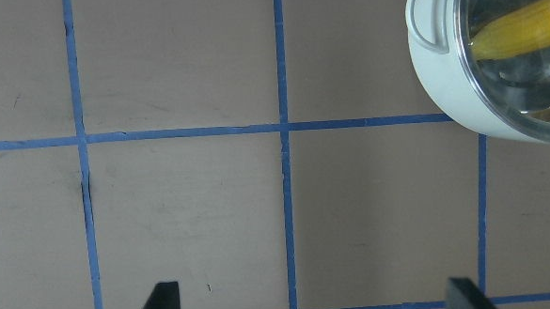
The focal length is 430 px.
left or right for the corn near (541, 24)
Right
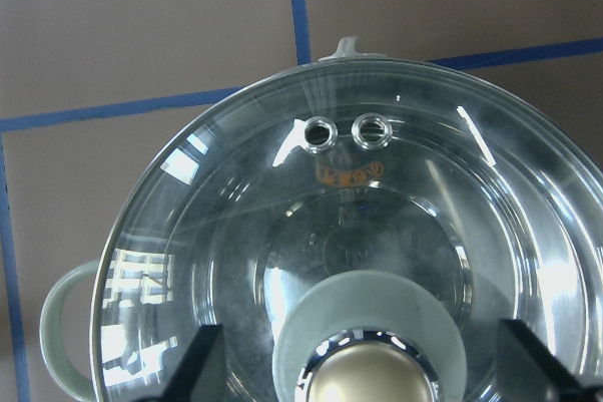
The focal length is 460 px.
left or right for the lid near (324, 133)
Left
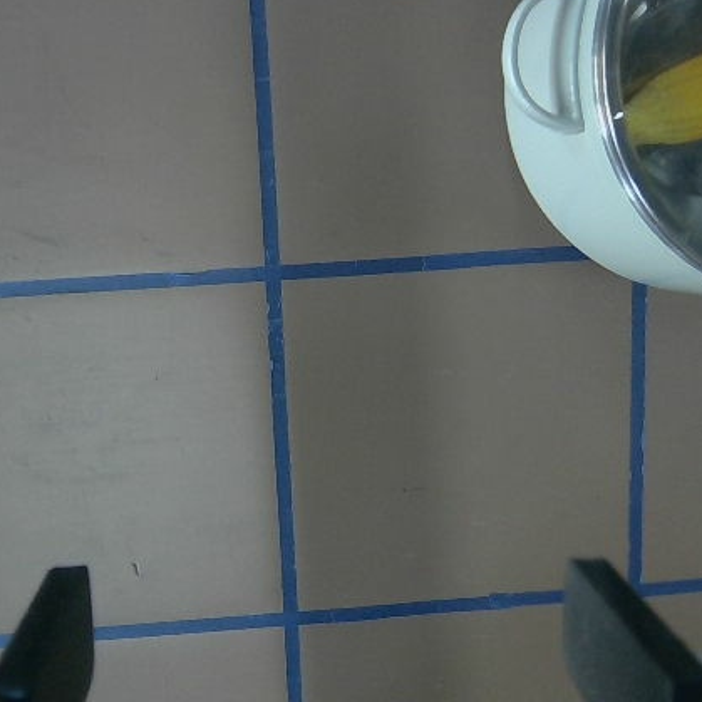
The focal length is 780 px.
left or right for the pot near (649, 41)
Right
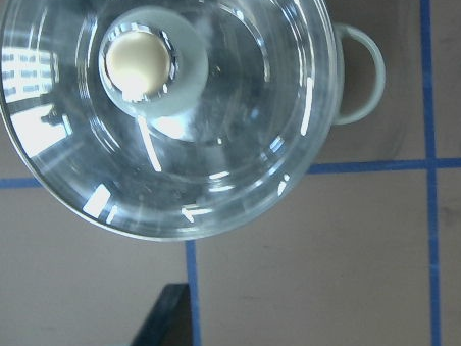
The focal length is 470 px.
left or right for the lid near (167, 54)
Left
